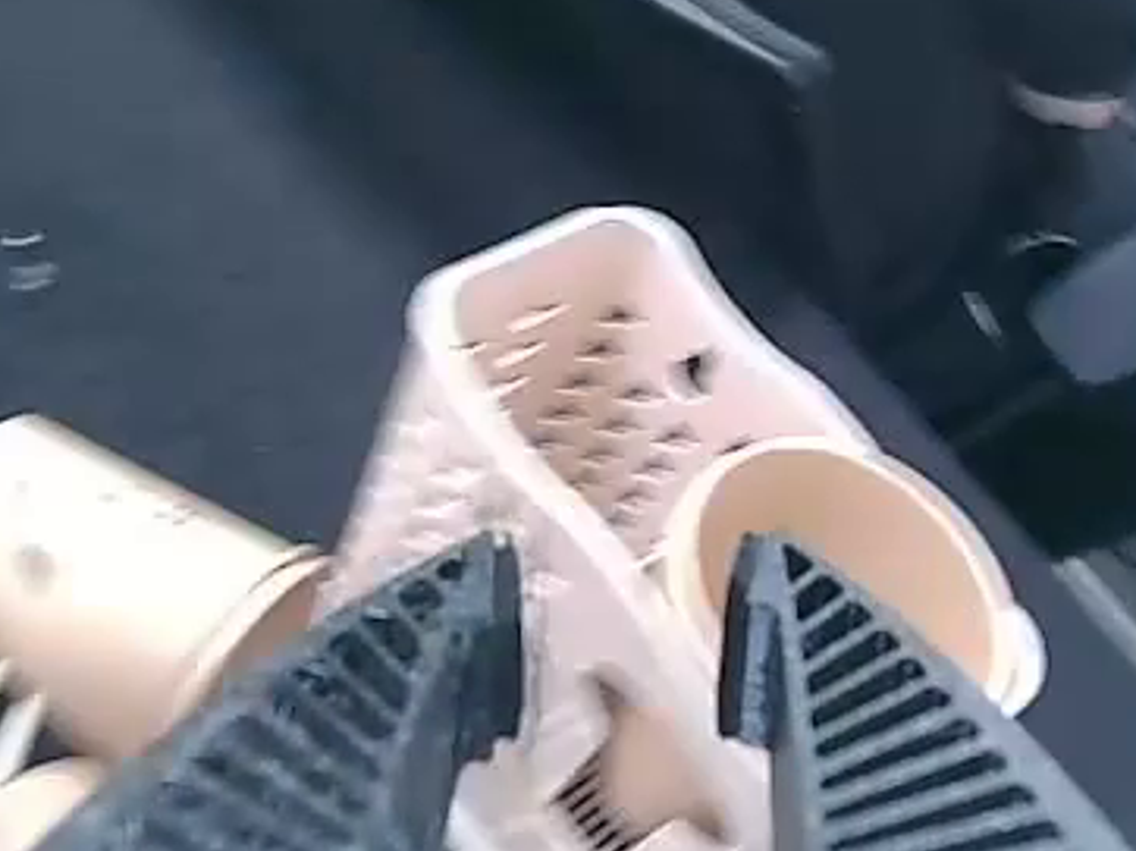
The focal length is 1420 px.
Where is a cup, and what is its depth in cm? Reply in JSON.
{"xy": [64, 560], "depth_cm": 34.8}
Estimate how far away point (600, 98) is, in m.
0.575
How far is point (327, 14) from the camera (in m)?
0.550
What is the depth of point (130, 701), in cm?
34.1
